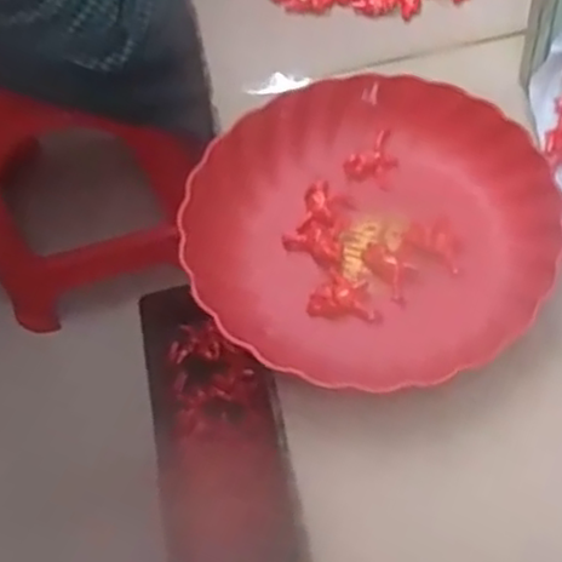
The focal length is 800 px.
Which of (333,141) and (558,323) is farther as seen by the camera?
(333,141)

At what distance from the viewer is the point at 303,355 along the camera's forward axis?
515mm

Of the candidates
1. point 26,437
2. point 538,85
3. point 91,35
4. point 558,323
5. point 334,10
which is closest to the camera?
point 558,323

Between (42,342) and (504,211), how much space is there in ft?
3.249

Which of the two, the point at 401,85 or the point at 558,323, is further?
the point at 401,85

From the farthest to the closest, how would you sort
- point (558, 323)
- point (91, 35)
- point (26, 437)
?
point (26, 437) → point (91, 35) → point (558, 323)

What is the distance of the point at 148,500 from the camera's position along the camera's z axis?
117.5 cm

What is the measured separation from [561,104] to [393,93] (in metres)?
0.127

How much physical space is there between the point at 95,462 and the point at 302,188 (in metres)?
0.944

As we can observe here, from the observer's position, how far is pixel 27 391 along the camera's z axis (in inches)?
53.33

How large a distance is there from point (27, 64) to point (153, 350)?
0.468 metres

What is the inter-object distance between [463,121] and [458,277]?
0.119 metres

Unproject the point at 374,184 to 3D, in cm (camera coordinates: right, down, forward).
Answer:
(7.0, -7.1, 58.1)

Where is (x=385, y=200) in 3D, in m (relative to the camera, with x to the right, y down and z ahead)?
(0.077, -0.059, 0.572)

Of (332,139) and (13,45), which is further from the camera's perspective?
(13,45)

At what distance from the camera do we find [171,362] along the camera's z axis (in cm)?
127.3

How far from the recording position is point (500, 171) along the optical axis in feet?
1.741

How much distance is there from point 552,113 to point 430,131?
0.096 m

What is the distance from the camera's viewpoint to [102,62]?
97.3cm

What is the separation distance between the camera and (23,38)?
3.149 ft

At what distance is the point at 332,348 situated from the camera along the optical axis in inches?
20.35

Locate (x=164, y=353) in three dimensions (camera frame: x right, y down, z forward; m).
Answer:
(-0.175, 0.109, 1.277)

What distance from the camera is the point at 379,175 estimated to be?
0.579m
